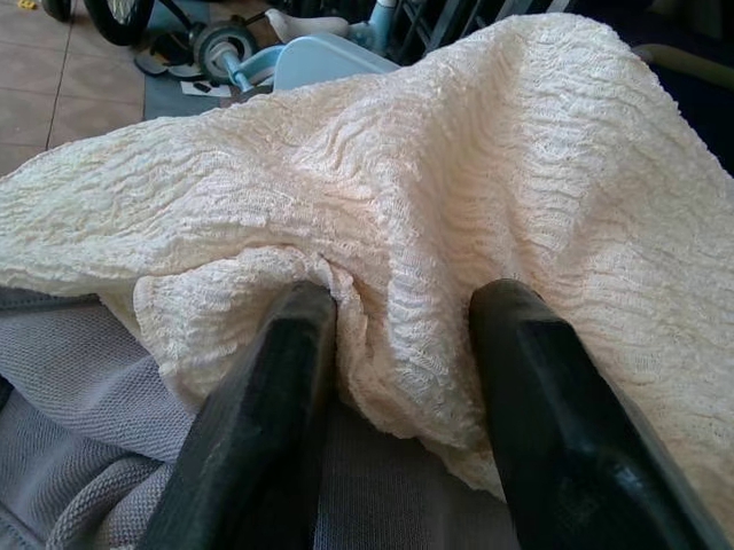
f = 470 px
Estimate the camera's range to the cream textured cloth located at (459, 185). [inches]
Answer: 4.3
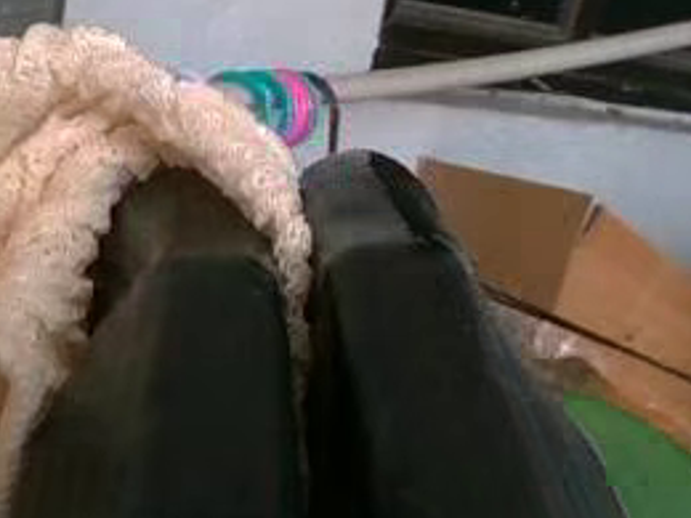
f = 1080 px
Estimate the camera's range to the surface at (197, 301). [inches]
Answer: 2.7
